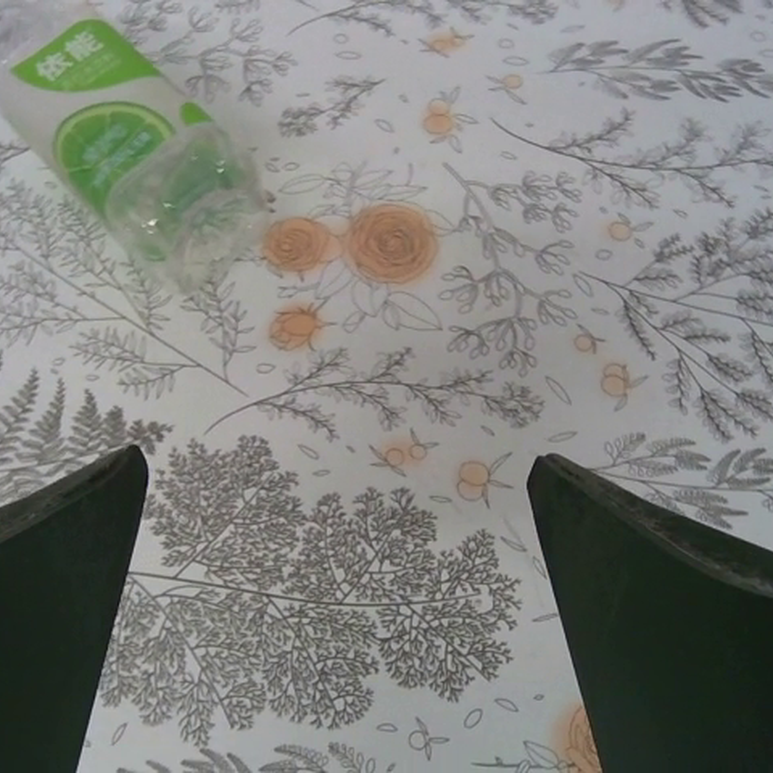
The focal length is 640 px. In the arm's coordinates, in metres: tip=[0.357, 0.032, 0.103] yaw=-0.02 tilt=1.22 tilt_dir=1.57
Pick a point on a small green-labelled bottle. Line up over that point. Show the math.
Small green-labelled bottle: pixel (131, 145)
Going straight down, the gripper lands at: (353, 521)
Error right in the image ~ -0.076 m
Error up in the image ~ 0.123 m
Image right, in the arm's axes = (cos(yaw), sin(yaw)) = (cos(-0.02), sin(-0.02)) = (1.000, -0.020)
Image up, in the arm's axes = (-sin(yaw), cos(yaw)) = (0.020, 1.000)
Move = error right * image right + error up * image up = -0.076 * (1.000, -0.020) + 0.123 * (0.020, 1.000) = (-0.074, 0.125) m
Goal = tip + move = (0.357, 0.032) + (-0.074, 0.125) = (0.283, 0.157) m
Length of the move = sqrt((-0.074)**2 + 0.125**2) = 0.145 m
Lined up before moving (within 0.02 m)? 0.145 >= 0.02, so no
